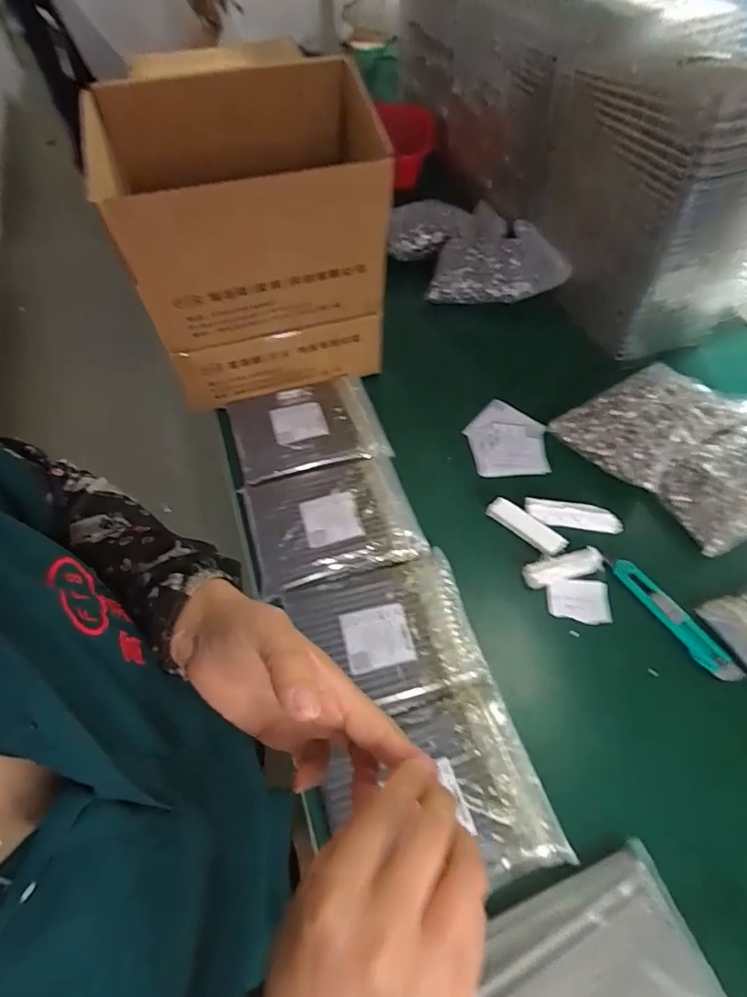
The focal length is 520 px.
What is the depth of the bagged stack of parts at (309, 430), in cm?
66.9
